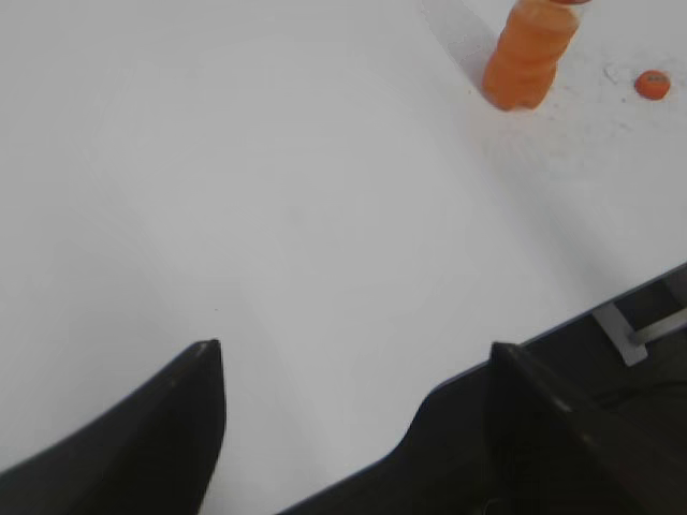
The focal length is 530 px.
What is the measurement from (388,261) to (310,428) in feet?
0.440

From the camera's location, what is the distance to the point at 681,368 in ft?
3.305

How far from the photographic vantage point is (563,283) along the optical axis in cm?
40.1

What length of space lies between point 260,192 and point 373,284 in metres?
0.121

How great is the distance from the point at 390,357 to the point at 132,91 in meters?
0.330

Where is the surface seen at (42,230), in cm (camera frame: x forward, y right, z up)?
(40.3, -22.8, 0.7)

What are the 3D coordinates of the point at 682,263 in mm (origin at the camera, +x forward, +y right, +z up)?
(412, 262, -18)

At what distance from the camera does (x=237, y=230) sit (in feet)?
1.348

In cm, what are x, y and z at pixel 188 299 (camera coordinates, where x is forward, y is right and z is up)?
(37.9, -11.1, -4.3)

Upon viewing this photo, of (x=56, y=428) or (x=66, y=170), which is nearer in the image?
(x=56, y=428)

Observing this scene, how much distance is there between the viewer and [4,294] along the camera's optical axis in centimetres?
37.5

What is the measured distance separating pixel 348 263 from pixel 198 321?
0.116 meters

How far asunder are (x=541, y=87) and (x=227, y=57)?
293 millimetres

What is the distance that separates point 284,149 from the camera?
1.486 ft

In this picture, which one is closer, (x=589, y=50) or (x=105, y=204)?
(x=105, y=204)

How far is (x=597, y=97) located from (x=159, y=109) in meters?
0.403

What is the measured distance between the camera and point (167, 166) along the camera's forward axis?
0.438 m

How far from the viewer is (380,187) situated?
437 mm

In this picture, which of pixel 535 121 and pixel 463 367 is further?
pixel 535 121

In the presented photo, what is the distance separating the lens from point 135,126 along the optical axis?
1.505 ft

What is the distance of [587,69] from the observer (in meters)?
0.519
